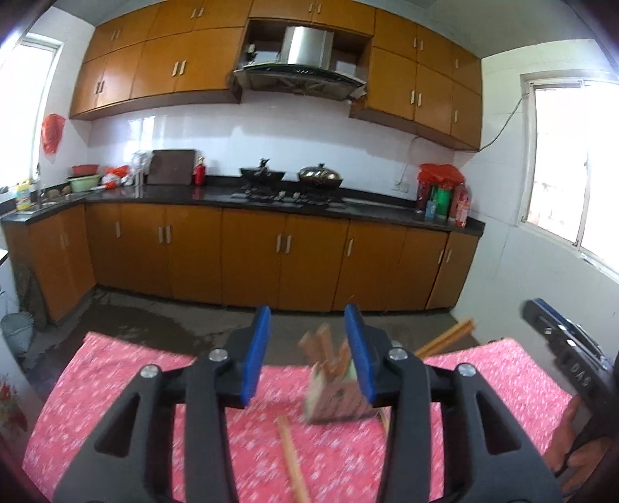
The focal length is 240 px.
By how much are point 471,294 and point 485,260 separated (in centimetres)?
31.6

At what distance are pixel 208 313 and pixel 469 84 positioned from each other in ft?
9.216

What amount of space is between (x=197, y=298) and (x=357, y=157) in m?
1.638

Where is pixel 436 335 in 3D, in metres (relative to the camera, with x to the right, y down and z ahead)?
(0.986, 0.637, 1.554)

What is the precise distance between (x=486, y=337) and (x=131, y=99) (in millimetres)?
3227

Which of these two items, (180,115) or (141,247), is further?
(180,115)

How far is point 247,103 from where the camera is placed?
1.576m

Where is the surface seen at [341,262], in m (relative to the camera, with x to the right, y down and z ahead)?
(0.212, 0.066, 1.517)

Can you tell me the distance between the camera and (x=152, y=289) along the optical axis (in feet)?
4.673

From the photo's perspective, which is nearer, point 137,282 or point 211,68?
point 211,68

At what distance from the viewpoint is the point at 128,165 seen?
1.570m

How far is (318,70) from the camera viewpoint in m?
1.152

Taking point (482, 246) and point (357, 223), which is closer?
point (357, 223)

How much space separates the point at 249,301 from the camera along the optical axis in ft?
5.066

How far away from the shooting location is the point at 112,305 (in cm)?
129.6

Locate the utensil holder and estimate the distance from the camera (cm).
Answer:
(334, 400), 28.8 cm

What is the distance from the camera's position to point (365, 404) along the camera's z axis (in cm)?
30.9

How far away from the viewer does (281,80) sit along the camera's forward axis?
129.0 cm

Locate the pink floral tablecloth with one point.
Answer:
[115,387]
